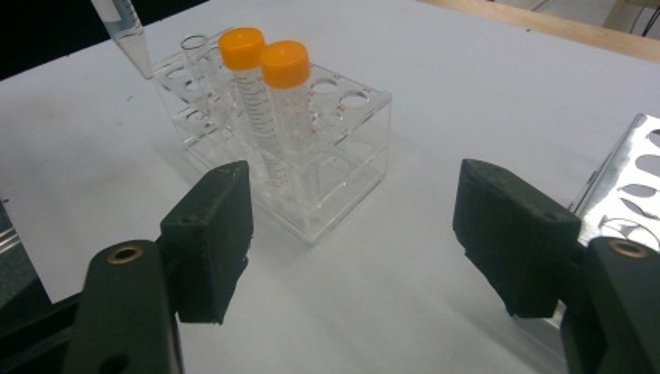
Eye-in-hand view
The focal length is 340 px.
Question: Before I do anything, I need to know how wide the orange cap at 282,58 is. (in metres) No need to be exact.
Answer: 0.02 metres

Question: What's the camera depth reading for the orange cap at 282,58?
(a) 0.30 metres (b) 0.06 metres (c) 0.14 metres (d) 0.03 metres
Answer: (c)

